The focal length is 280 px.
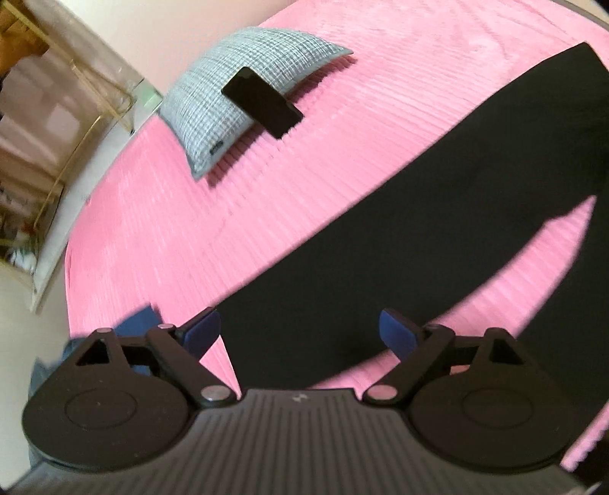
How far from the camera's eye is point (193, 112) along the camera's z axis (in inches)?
20.27

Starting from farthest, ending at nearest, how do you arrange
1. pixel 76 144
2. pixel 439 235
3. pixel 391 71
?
pixel 76 144, pixel 391 71, pixel 439 235

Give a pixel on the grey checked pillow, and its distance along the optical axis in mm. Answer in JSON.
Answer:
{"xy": [204, 95], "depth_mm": 502}

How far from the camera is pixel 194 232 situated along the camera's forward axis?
55.0 cm

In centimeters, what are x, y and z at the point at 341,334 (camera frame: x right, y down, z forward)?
(4.4, 9.9, 35.9)

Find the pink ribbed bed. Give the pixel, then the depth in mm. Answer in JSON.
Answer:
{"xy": [247, 198], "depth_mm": 509}

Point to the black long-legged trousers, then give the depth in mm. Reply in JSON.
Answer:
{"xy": [400, 248], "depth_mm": 357}

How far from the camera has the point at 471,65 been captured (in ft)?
1.276

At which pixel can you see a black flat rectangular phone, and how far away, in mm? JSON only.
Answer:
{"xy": [263, 103], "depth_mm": 467}

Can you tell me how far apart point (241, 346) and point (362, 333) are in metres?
0.187

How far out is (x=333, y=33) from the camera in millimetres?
583

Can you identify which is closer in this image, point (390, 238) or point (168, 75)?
point (390, 238)

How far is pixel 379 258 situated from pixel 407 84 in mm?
342

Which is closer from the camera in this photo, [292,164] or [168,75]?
[292,164]

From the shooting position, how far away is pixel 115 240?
70.6cm

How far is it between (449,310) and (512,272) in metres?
0.095

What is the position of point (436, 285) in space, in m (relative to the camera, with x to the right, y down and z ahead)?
(0.157, 0.033, 0.325)

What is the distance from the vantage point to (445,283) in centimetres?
32.1

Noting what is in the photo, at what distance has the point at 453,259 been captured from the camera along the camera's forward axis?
0.323 metres

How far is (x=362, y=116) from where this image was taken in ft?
1.501

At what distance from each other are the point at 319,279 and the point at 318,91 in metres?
0.397
